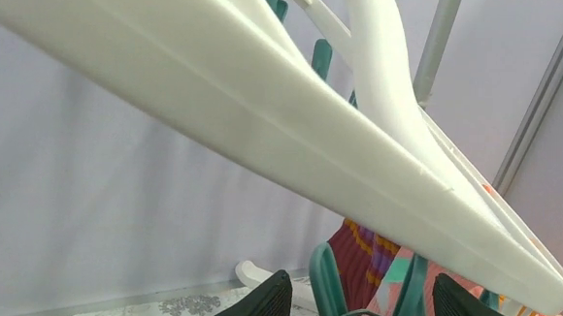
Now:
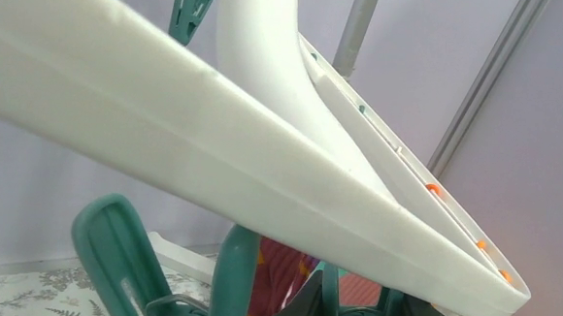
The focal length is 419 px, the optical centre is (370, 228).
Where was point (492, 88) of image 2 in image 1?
[554, 96]
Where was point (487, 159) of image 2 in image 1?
[556, 166]
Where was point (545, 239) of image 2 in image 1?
out of view
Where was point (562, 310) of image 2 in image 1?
out of view
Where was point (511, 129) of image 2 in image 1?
out of view
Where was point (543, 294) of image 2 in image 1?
out of view
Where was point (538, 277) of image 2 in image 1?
out of view
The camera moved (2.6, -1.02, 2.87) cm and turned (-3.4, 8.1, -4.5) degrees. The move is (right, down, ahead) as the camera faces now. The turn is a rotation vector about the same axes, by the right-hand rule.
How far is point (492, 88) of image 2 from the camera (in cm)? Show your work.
In image 1: (554, 96)
Lens distortion: small
Corrected for the turn = (554, 96) rotated by (3.4, -8.1, 4.5) degrees = (500, 88)
Shift in x = 500 − 492 = 8 px, too small to triangulate
Depth by eye ≈ 77.8 cm
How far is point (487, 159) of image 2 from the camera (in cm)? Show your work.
In image 1: (556, 166)
Lens distortion: small
Corrected for the turn = (556, 166) rotated by (3.4, -8.1, 4.5) degrees = (495, 156)
Shift in x = 495 − 487 = 8 px, too small to triangulate
Depth by eye ≈ 79.6 cm
